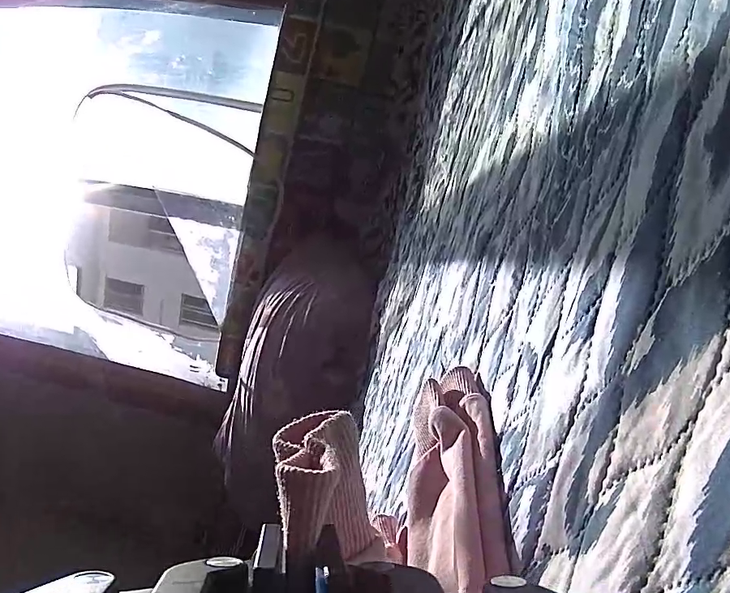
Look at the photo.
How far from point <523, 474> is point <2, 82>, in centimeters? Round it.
Around 212 centimeters.
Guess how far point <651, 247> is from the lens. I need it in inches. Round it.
7 inches.
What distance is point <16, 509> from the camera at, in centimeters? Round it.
Looks like 226 centimeters.
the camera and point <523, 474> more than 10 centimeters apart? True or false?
True.
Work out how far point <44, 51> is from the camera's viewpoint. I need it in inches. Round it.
66 inches or so.
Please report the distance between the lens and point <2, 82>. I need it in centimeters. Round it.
I'd say 171 centimeters.
